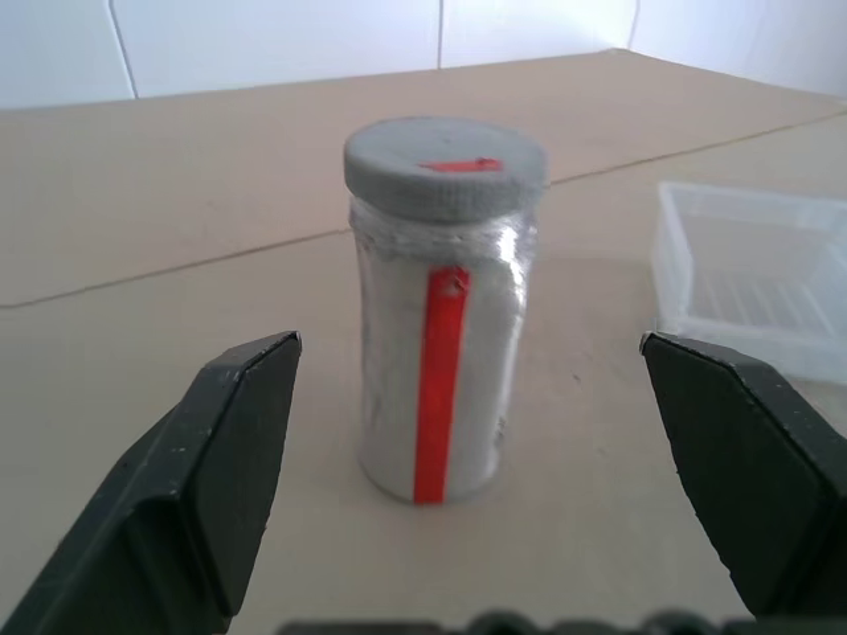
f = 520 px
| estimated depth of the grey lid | 5 inches |
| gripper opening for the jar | 2 inches |
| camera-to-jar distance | 6 inches |
